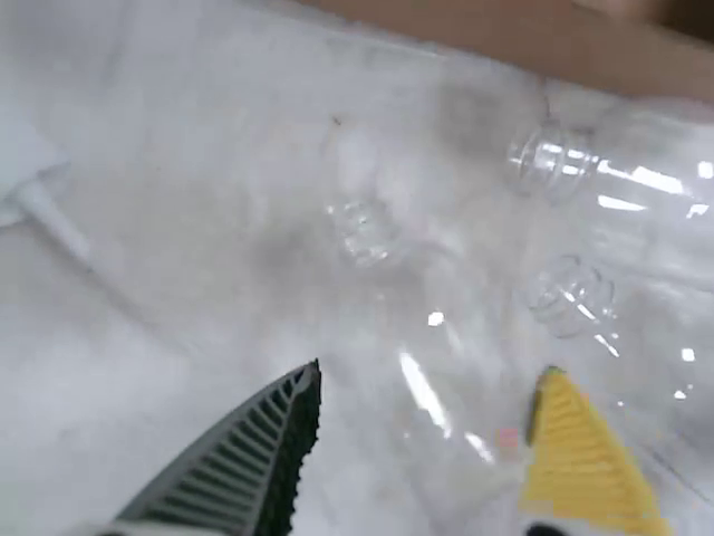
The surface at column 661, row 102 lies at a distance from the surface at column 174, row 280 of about 5.5 inches.
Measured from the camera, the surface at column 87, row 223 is 5.2 inches away.
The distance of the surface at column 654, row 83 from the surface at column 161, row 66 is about 4.9 inches.
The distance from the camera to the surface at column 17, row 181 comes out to 4.9 inches.
